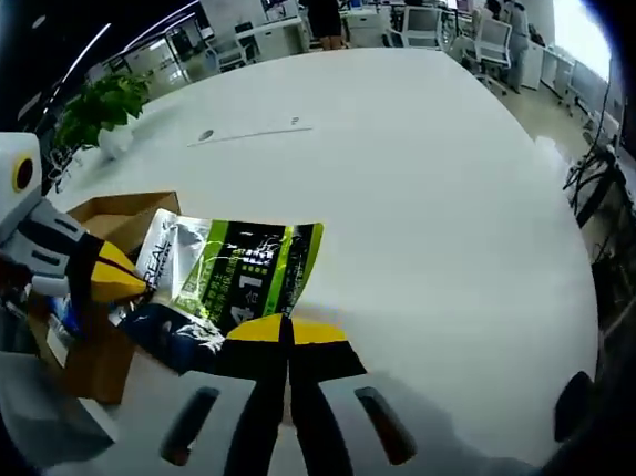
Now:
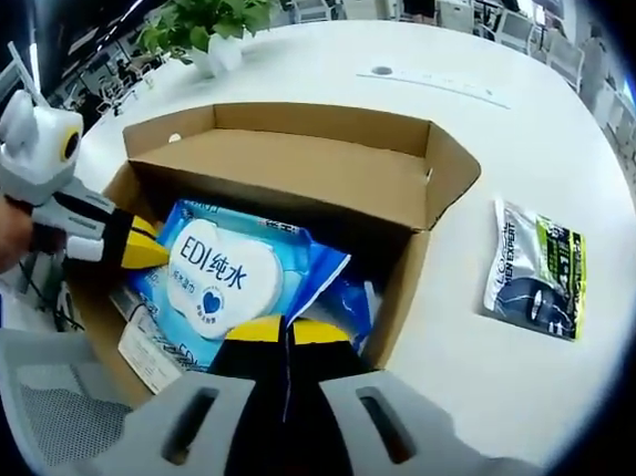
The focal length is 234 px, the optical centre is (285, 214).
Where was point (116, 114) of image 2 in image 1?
[57, 192]
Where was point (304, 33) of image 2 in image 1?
[184, 99]
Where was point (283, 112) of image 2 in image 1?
[117, 203]
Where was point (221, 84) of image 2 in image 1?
[119, 164]
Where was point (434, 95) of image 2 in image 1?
[230, 148]
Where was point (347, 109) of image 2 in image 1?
[137, 196]
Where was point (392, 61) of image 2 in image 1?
[221, 119]
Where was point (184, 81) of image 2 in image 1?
[99, 161]
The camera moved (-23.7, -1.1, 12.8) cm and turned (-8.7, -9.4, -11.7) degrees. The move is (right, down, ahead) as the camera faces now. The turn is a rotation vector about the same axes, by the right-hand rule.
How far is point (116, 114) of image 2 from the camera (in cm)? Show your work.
In image 1: (57, 192)
Lens distortion: too large to triangulate
Estimated depth ≈ 85.1 cm
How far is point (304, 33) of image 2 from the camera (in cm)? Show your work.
In image 1: (184, 99)
Lens distortion: too large to triangulate
Estimated depth ≈ 65.1 cm
